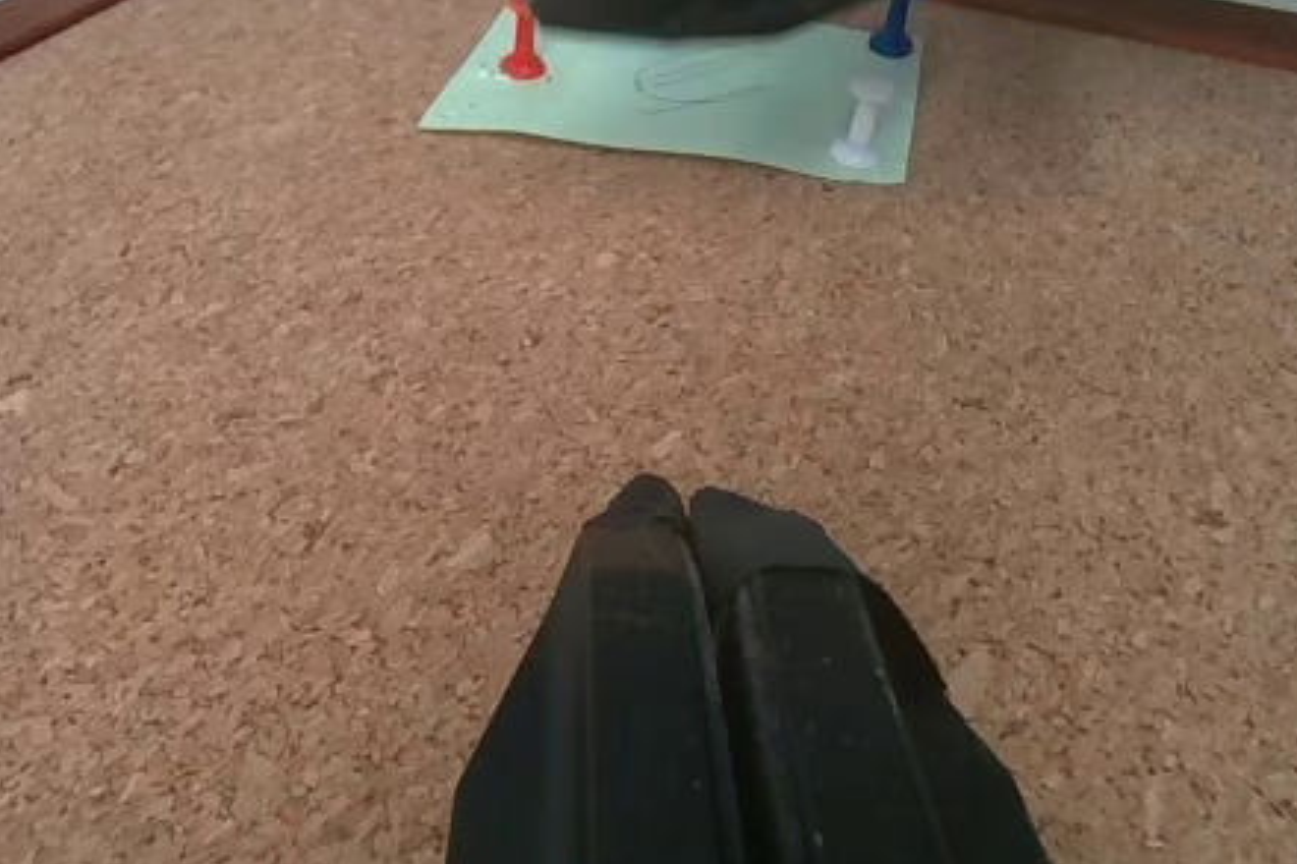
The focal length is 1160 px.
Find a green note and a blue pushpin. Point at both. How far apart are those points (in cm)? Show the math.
Green note: at (753, 98), depth: about 18.3 cm
Blue pushpin: at (891, 39), depth: about 19.4 cm
Offset across the image: about 2.8 cm
Depth offset = 19.4 - 18.3 = 1.1 cm
Straight-line distance = sqrt(offset across the image^2 + depth offset^2) = sqrt(2.8^2 + 1.1^2) = 3.0 cm
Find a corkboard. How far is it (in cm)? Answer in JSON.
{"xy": [137, 423], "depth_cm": 13.3}
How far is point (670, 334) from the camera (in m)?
0.142
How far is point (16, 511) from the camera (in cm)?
12.3
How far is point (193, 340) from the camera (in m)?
0.144
